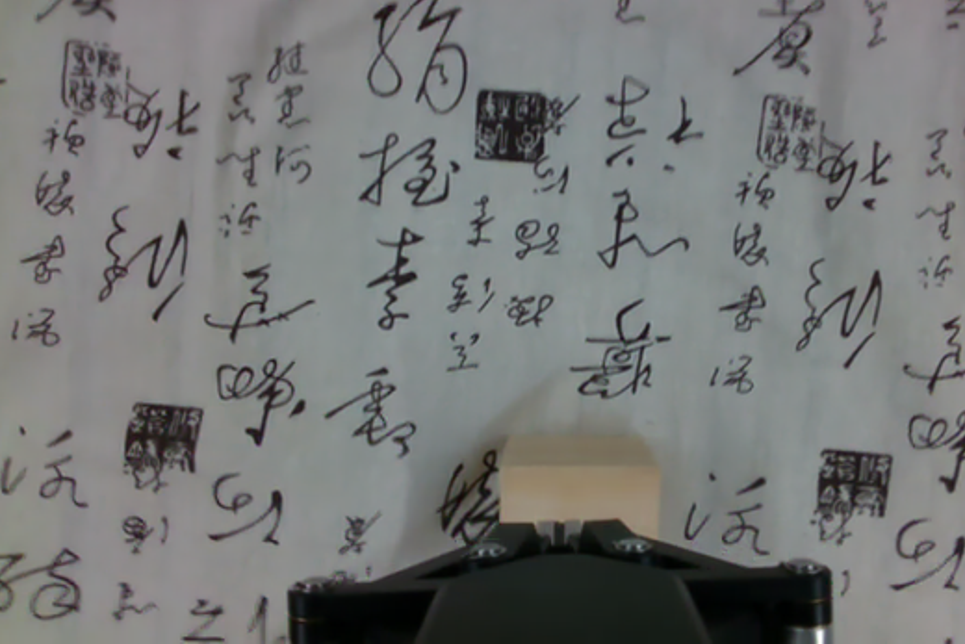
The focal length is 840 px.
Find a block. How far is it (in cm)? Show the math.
Location: (585, 477)
Endpoints: (499, 479), (659, 488)
Span in pixels = √((659 - 499)² + (488 - 479)²) = 160 px
Physical span ≈ 6.1 cm
Distance from the camera = focal length · physical span / span in pixels = 840 · 6.1 / 160 = 32.0 cm
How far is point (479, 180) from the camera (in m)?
0.364
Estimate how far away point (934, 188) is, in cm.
36.4
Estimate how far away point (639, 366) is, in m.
0.368
